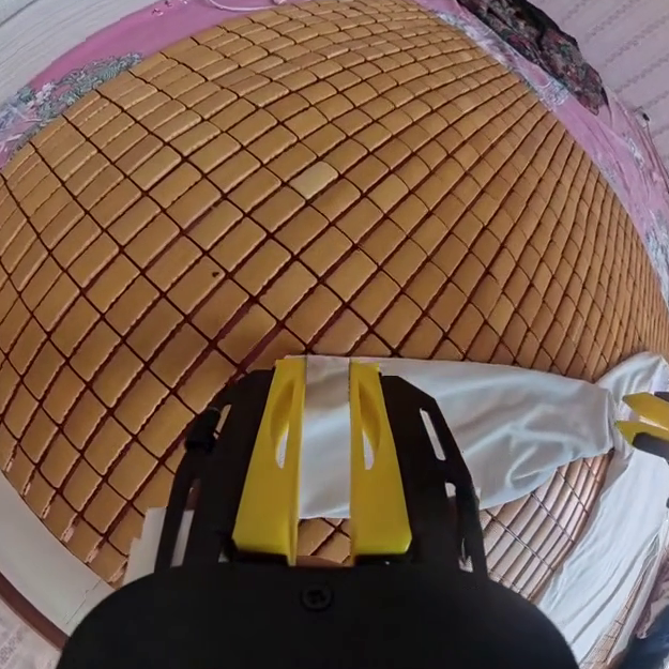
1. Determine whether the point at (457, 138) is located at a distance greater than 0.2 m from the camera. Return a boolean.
True
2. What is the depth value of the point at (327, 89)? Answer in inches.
Approximately 10.3 in.
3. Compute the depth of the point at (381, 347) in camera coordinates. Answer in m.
Approximately 0.230 m.
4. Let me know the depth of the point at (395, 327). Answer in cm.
Approximately 23.7 cm.
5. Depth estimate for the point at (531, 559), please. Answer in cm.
Approximately 25.9 cm.
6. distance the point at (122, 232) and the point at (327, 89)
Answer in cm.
Approximately 24.7 cm.
